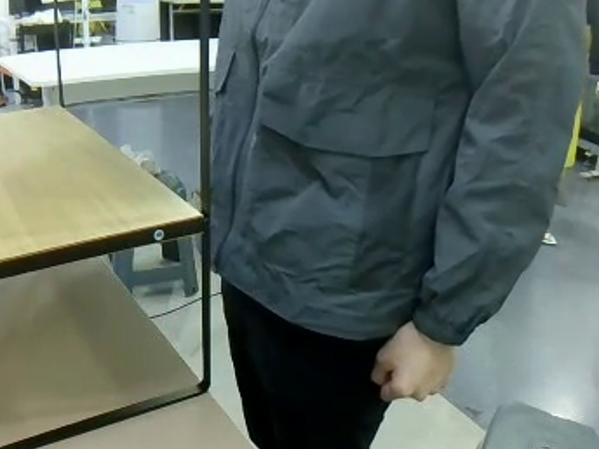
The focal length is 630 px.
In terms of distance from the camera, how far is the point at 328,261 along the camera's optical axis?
2.037ft

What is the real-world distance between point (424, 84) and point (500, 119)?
81 mm

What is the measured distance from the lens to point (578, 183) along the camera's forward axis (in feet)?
12.83

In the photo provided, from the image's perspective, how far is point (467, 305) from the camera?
53.8 centimetres

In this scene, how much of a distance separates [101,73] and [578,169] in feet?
11.37

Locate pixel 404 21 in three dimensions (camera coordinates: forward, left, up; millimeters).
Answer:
(519, -93, 175)

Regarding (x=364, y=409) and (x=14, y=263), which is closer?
(x=14, y=263)

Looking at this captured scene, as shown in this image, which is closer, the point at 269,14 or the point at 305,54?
the point at 305,54

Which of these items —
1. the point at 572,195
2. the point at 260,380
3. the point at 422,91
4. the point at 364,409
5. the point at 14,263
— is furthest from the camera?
the point at 572,195

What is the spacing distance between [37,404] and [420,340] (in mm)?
350

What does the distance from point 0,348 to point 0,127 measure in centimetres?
25.0

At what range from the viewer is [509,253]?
1.677 feet

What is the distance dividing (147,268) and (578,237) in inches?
84.93

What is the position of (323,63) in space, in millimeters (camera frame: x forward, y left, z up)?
(561, -23, 147)

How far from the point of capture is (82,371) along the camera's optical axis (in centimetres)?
52.3

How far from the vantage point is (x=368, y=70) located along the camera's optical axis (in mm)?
549

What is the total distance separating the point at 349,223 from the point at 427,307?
0.356ft

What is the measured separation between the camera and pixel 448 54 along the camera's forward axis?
533 mm

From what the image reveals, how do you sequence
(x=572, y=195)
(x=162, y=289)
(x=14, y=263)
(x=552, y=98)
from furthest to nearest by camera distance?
(x=572, y=195) > (x=162, y=289) > (x=552, y=98) > (x=14, y=263)

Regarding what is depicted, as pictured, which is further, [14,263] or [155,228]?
[155,228]

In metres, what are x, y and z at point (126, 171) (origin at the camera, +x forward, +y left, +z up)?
(0.524, 0.147, 0.047)

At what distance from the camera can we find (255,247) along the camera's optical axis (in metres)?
0.68

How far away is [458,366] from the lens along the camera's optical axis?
6.390ft
